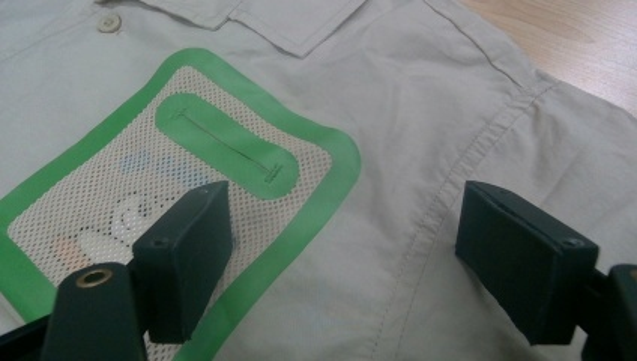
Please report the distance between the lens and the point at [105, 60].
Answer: ~0.137 m
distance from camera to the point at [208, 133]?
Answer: ~0.119 m
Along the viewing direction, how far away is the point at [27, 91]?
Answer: ~0.129 m
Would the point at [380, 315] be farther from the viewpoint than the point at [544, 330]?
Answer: yes
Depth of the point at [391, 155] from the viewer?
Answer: ~0.121 m
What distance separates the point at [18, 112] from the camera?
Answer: ~0.125 m
